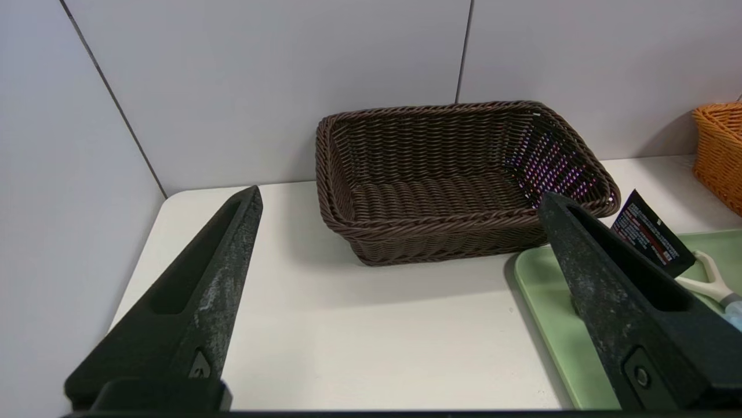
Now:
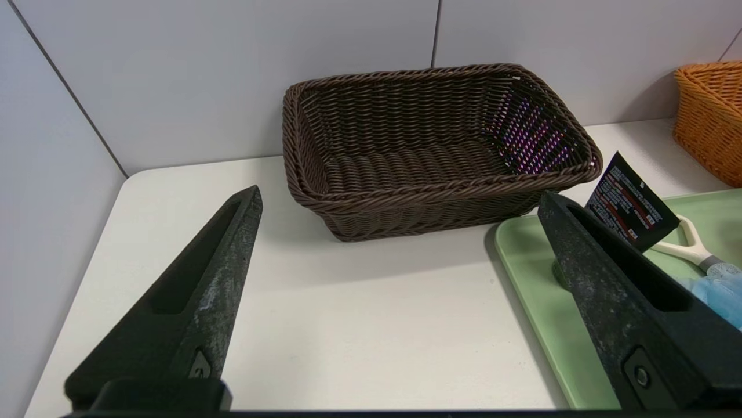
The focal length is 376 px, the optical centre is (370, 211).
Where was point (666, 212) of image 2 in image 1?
[682, 249]
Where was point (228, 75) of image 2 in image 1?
[266, 107]
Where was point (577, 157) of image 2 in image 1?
[595, 192]
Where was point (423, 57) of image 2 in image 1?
[448, 94]
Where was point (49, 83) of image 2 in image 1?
[109, 112]
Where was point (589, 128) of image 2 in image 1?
[607, 163]
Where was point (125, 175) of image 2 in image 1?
[165, 195]
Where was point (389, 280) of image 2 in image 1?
[412, 304]
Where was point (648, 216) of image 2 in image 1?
[665, 252]
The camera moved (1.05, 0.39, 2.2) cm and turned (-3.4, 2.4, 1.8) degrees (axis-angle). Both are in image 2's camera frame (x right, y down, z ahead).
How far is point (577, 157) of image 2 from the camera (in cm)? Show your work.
In image 1: (595, 192)
Lens distortion: small
Corrected for the turn = (595, 192) rotated by (3.4, -2.4, -1.8) degrees = (574, 164)
Parallax in y = 164 - 157 = 7 px, too small to triangulate
Depth by eye ≈ 36.3 cm
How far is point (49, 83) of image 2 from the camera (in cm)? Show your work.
In image 1: (109, 112)
Lens distortion: small
Corrected for the turn = (109, 112) rotated by (3.4, -2.4, -1.8) degrees = (77, 93)
Parallax in x = 77 - 49 = 28 px
Pixels from centre = 77 - 370 = -293 px
Depth = (focal length * move right - pixels from centre * move ahead) / parallax = (376 * 1.05 - (-293) * 2.2) / 28 = (394.8 - (-644.6)) / 28 = 1039.4 / 28 = 37.1 cm
